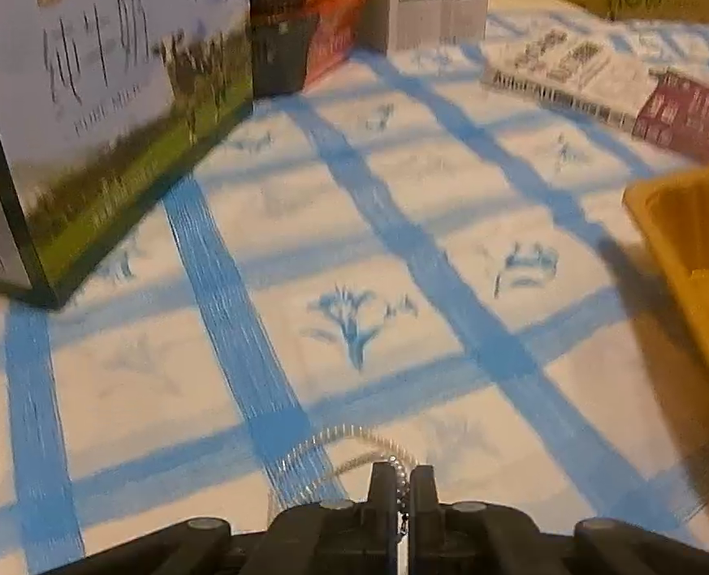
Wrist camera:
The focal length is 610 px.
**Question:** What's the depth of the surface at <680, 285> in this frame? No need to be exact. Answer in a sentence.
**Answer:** It's roughly 275 mm from the lens.

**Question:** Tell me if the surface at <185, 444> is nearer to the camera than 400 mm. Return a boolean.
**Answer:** True

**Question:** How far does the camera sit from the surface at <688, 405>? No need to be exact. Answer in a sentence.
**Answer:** That's 271 mm.

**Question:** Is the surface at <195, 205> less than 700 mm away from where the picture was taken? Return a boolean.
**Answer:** True

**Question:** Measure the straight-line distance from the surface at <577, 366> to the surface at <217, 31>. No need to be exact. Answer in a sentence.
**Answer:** I get 341 mm.

